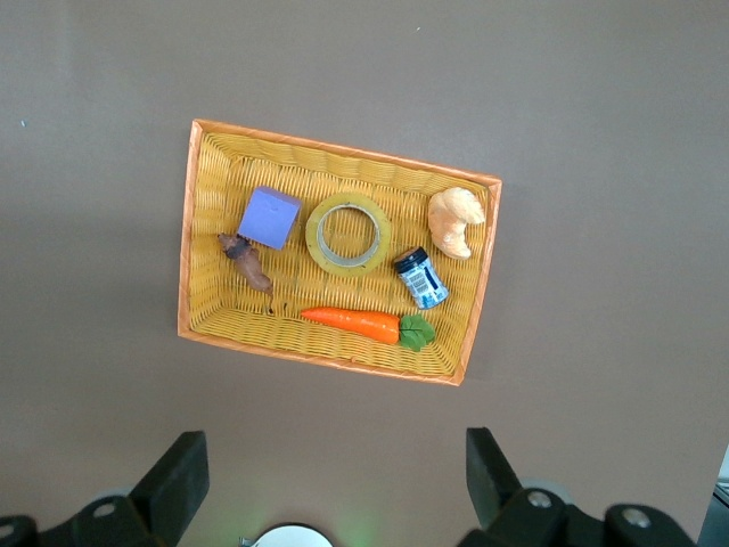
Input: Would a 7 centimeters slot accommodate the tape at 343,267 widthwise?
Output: nope
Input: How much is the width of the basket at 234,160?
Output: about 39.6 centimeters
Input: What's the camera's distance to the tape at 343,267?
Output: about 58.7 centimeters
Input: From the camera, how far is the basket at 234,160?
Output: about 59.7 centimeters
